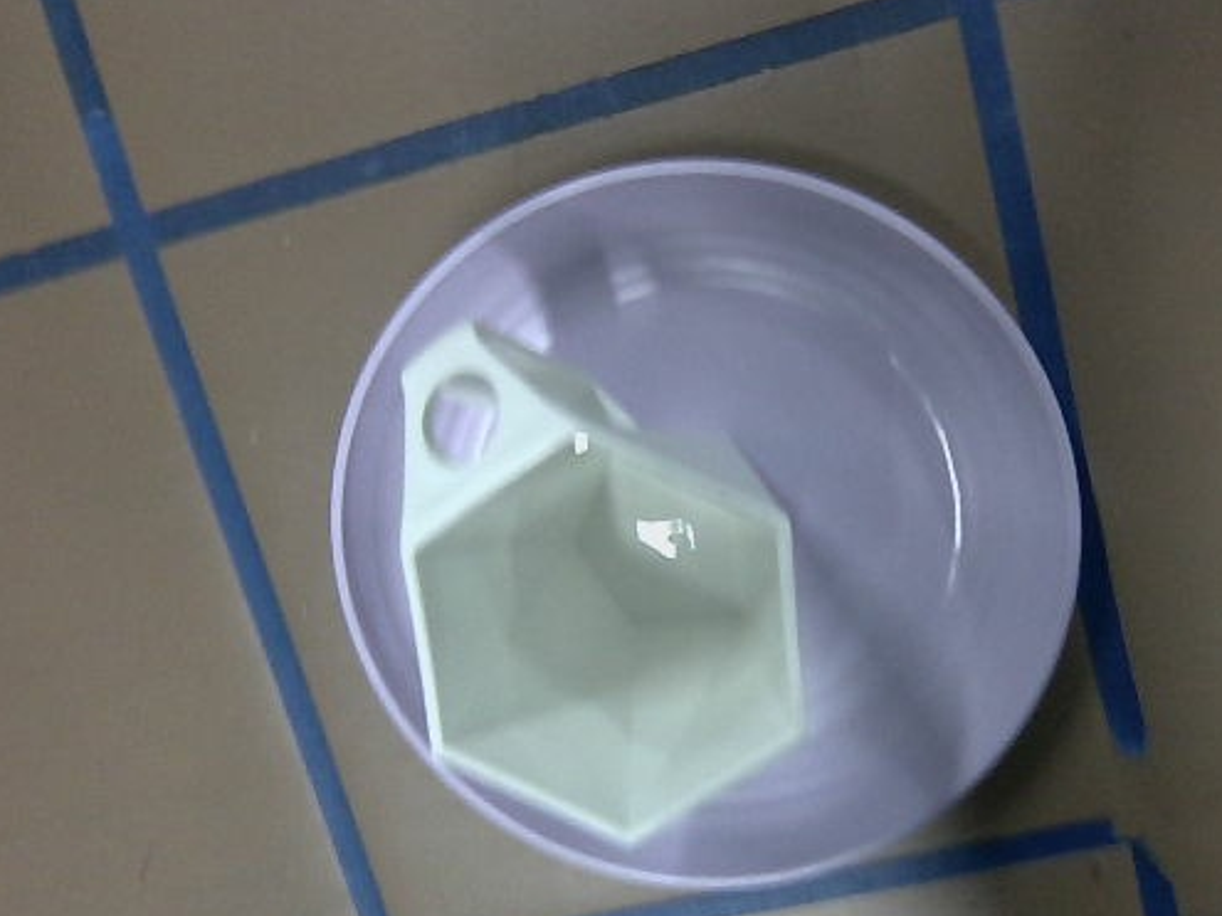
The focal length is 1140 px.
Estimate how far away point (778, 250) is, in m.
0.301
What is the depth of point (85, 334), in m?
0.330
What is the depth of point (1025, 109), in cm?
29.7
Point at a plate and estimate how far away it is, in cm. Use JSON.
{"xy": [754, 304], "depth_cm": 30.9}
